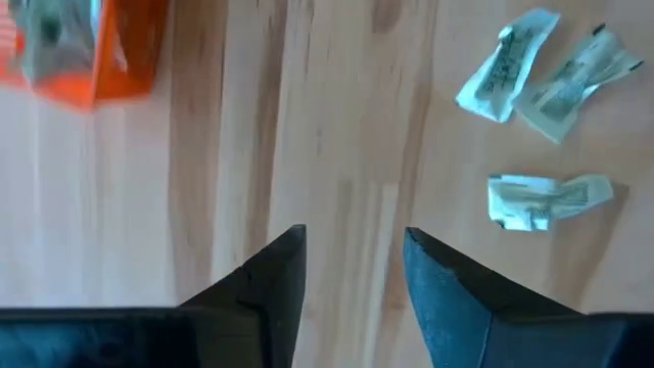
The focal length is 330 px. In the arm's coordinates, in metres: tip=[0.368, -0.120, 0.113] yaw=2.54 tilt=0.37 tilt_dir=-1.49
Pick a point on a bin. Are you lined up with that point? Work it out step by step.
Bin: at (87, 46)
Spot straight below the gripper: (386, 206)
Gap right in the image ~ -0.182 m
Gap up in the image ~ 0.103 m
Image right, in the arm's axes = (cos(yaw), sin(yaw)) = (cos(2.54), sin(2.54)) = (-0.824, 0.566)
Image up, in the arm's axes = (-sin(yaw), cos(yaw)) = (-0.566, -0.824)
Move = gap right * image right + gap up * image up = -0.182 * (-0.824, 0.566) + 0.103 * (-0.566, -0.824) = (0.092, -0.188) m
Goal = tip + move = (0.368, -0.120) + (0.092, -0.188) = (0.460, -0.308) m
Distance to move = sqrt(0.092**2 + (-0.188)**2) = 0.209 m
Lined up (within 0.02 m)? 0.209 >= 0.02, so no
